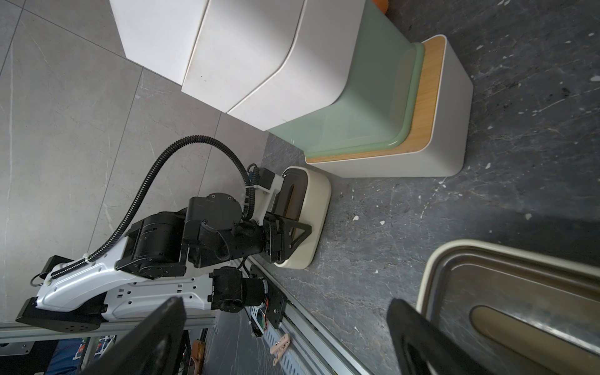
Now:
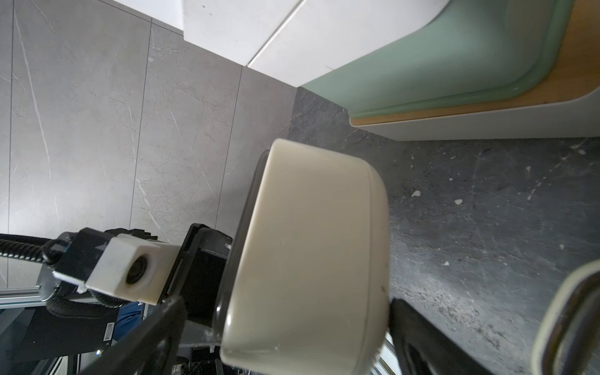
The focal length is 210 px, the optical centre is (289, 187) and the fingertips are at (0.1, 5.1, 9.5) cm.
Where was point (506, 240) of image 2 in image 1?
[411, 248]
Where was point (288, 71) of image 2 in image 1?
[256, 119]
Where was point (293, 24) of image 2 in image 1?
[259, 92]
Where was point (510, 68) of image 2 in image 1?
[386, 131]
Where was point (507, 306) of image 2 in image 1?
[414, 299]
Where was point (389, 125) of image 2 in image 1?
[332, 163]
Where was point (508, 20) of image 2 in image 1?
[379, 106]
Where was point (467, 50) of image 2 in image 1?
[360, 119]
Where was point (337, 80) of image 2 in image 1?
[291, 128]
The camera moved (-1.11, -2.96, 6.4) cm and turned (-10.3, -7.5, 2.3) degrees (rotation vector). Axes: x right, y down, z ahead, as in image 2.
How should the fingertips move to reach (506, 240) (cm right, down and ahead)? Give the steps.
In image 1: (411, 248)
Lens distortion: small
With the camera's turn undone = (411, 248) rotated by (10.3, 7.5, -2.3) degrees = (448, 207)
Parallax in x = 448 - 506 = -58 px
Pixels from centre = 448 - 289 = 159 px
Depth = (focal length · move right - pixels from centre · move ahead) / parallax = (210 · (-1.11) - 159 · 6.4) / (-58) = (-233.1 - 1017.6) / (-58) = -1250.7 / (-58) = 21.6 cm
Right of the camera ≈ 22.4 cm
Down from the camera ≈ 5.0 cm
Offset = (right, down, depth) - fingertips = (22.4, 5.0, 21.6) - (0.1, 5.1, 9.5) = (22.3, -0.1, 12.1) cm
Would the fingertips close on that exact spot? no
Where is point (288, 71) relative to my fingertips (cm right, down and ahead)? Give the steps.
In image 1: (256, 119)
Lens distortion: small
With the camera's turn undone = (256, 119) rotated by (10.3, 7.5, -2.3) degrees = (279, 76)
Parallax in x = 279 - 288 = -9 px, too small to triangulate
Depth ≈ 20.2 cm
Right of the camera ≈ 0.0 cm
Down from the camera ≈ -10.5 cm
Offset = (right, down, depth) - fingertips = (0.0, -10.5, 20.2) - (0.1, 5.1, 9.5) = (-0.1, -15.6, 10.7) cm
Would the fingertips close on that exact spot? no
